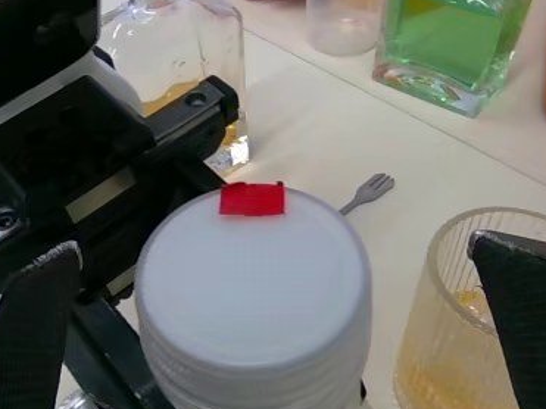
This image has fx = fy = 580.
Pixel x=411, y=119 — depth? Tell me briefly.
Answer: Looking through the camera, pixel x=411, y=119 is about 44.9 cm away.
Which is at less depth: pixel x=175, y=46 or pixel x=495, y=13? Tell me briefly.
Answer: Of pixel x=175, y=46 and pixel x=495, y=13, nearest the camera position is pixel x=175, y=46.
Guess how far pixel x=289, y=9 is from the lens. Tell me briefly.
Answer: Relative to the camera, pixel x=289, y=9 sits at a depth of 57.0 cm.
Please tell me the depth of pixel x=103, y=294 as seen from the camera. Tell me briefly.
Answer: Relative to the camera, pixel x=103, y=294 sits at a depth of 14.9 cm.
